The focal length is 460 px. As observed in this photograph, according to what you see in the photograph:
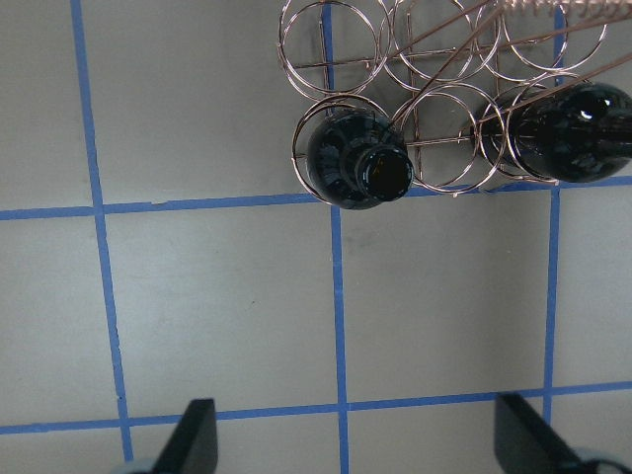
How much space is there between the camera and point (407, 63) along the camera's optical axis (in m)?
0.443

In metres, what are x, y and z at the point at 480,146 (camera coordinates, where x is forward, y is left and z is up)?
(0.438, -0.152, 0.084)

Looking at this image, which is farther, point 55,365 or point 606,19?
point 55,365

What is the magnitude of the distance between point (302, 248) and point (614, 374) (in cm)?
39.2

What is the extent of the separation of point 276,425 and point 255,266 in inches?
7.33

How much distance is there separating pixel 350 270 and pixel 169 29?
0.303 metres

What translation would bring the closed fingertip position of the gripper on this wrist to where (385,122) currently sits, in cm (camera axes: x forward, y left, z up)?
(15.3, -3.3, 13.6)

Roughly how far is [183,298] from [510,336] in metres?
0.364

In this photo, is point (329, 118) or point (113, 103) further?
point (113, 103)

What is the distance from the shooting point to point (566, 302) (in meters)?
0.510

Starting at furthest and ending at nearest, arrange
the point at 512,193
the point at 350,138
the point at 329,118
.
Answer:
1. the point at 512,193
2. the point at 329,118
3. the point at 350,138

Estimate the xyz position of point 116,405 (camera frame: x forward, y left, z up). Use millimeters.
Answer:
(506, 229, -191)

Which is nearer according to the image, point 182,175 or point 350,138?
point 350,138

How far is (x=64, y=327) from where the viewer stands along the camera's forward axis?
1.605ft

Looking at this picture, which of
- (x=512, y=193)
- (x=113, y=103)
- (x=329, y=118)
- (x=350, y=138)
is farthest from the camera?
(x=512, y=193)

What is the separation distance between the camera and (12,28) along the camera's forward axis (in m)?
0.439

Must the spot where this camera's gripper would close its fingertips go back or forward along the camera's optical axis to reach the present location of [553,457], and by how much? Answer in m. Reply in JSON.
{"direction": "back", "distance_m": 0.050}

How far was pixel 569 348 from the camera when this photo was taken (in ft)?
1.701

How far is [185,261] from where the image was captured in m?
0.483

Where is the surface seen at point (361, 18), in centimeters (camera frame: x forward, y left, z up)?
(45.2, -4.0, 21.4)

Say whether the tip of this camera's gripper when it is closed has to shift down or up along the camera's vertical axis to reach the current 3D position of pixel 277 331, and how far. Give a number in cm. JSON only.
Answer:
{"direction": "down", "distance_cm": 4.7}

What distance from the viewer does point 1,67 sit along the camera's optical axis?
445 millimetres

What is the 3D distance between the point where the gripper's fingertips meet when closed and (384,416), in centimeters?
39.6

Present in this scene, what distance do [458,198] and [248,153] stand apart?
22.6 centimetres

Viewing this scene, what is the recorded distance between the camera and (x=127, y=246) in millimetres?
478

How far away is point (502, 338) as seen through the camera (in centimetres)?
51.3

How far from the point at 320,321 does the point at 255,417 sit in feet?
0.440
